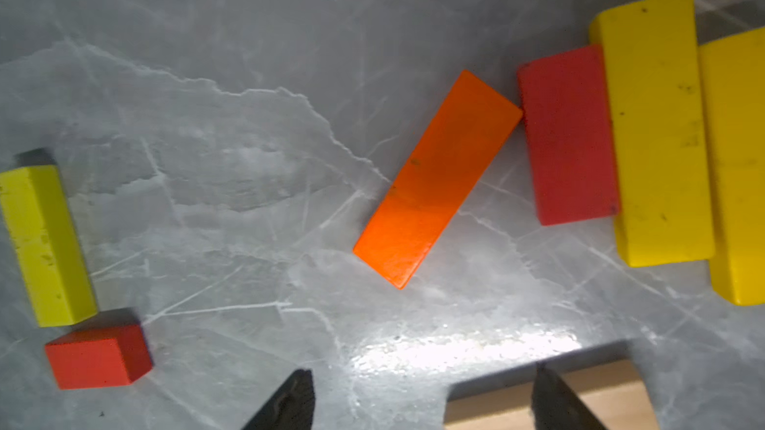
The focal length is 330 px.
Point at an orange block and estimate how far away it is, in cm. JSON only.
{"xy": [472, 126], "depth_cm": 13.2}
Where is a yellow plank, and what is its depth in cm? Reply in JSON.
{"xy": [33, 201], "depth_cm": 18.7}
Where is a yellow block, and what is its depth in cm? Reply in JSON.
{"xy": [644, 32], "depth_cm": 11.6}
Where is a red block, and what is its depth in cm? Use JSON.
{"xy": [563, 85], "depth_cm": 12.4}
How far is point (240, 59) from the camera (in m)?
0.164
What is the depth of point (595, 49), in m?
0.120
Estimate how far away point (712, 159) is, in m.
0.118
